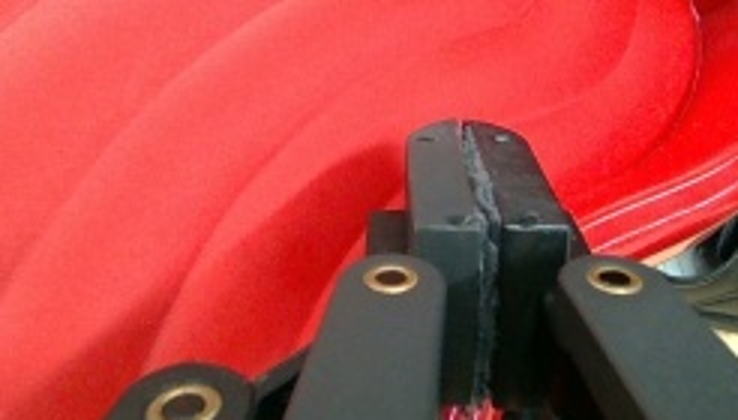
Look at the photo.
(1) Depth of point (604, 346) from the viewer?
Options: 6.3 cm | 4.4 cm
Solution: 6.3 cm
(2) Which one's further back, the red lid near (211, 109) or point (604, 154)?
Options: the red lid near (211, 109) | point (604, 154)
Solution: point (604, 154)
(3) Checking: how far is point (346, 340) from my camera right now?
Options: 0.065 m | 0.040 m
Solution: 0.065 m
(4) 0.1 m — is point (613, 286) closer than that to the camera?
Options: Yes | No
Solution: Yes
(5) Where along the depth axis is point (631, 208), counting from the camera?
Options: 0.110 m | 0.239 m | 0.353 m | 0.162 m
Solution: 0.110 m
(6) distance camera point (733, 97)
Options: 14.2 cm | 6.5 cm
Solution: 14.2 cm
